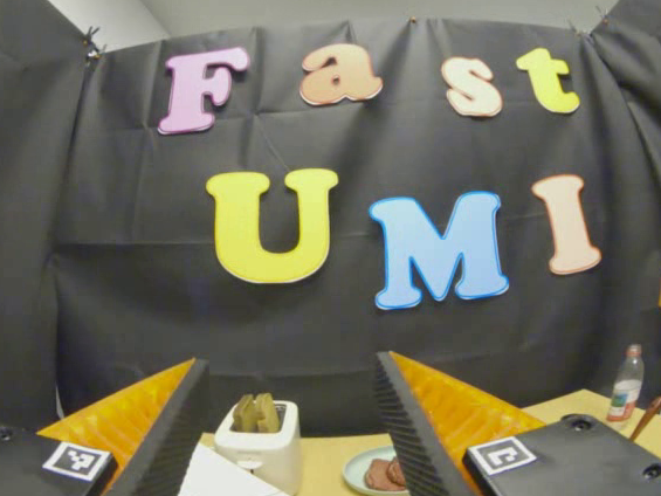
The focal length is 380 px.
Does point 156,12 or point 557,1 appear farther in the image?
point 156,12

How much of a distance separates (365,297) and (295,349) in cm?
21.9

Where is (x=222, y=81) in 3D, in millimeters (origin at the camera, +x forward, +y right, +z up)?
(1023, -331, 589)

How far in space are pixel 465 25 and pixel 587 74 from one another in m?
0.50

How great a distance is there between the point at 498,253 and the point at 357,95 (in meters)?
0.63

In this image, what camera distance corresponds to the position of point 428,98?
3.202 ft

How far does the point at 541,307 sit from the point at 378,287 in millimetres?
423

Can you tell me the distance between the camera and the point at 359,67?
99.8 cm

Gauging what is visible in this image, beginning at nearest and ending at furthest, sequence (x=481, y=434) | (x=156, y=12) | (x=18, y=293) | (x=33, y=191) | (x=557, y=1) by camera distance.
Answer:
(x=481, y=434) < (x=18, y=293) < (x=33, y=191) < (x=557, y=1) < (x=156, y=12)

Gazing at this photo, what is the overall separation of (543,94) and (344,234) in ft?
2.68

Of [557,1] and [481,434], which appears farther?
[557,1]

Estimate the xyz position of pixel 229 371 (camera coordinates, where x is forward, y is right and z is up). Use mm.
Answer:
(873, -241, -360)

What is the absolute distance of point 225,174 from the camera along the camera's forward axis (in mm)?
943

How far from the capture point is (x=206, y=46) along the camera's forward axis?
3.502ft

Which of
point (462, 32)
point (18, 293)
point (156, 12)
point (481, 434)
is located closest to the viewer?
point (481, 434)

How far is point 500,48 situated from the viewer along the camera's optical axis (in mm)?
1005

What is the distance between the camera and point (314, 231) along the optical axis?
0.91 meters

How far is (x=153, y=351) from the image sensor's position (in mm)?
877

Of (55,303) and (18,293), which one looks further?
(55,303)

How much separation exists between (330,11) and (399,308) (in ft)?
9.24

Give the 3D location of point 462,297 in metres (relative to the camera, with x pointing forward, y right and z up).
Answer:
(0.858, 0.319, -0.142)

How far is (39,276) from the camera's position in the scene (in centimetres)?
85.0

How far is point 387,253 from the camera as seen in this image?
2.955 feet
